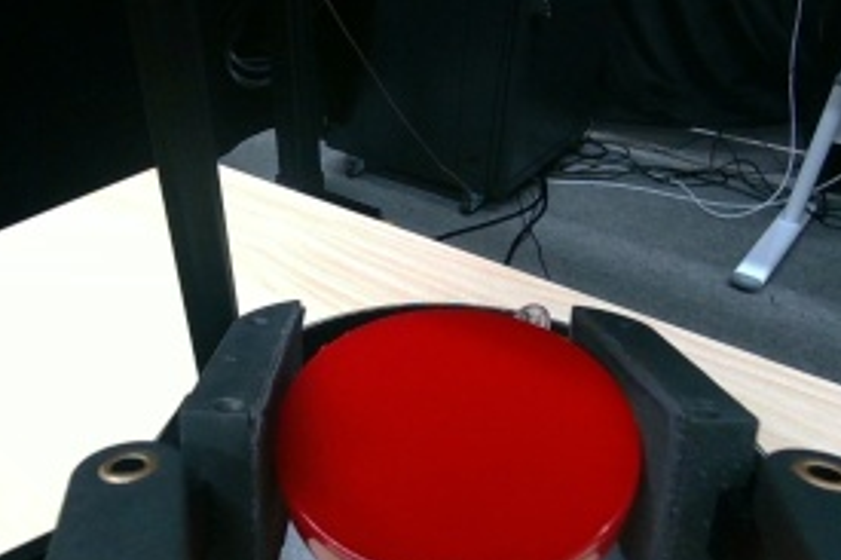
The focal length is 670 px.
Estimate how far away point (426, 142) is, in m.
1.77
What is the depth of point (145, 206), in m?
0.53
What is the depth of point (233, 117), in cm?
162.9
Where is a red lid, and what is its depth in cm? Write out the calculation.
Location: (460, 457)
Edges: (279, 457), (637, 457)
Apparent size = 637 − 279 = 358 px
Real size ≈ 3.9 cm
Depth = focal length × real size / apparent size = 670 × 3.9 / 358 = 7.3 cm
